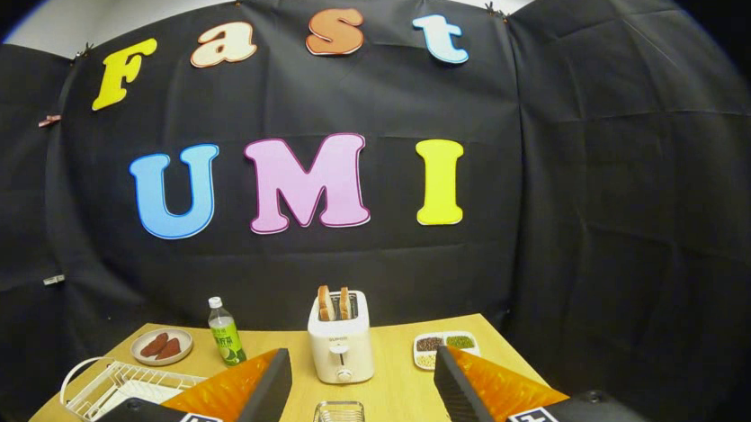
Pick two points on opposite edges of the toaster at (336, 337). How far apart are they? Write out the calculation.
Physical size: about 11.3 cm
Edge pixels: (310, 341), (369, 334)
Apparent size = sqrt((369 - 310)^2 + (341 - 334)^2) = 59 px
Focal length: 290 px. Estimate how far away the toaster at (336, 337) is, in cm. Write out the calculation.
Depth = focal length * physical size / apparent size = 290 * 11.3 / 59 = 55.5 cm
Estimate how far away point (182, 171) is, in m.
0.738
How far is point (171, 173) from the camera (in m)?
0.732
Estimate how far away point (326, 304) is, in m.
0.594
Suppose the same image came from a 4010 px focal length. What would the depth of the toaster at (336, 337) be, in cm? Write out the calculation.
Depth = focal length * physical size / apparent size = 4010 * 11.3 / 59 = 768.0 cm
